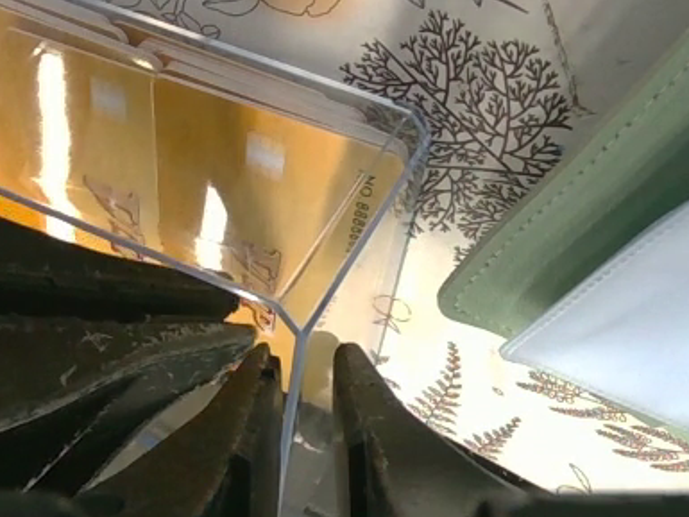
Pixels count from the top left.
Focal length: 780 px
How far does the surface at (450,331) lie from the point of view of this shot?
19.3 cm
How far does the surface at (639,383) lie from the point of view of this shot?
15.4 cm
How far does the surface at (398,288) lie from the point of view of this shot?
19.1 cm
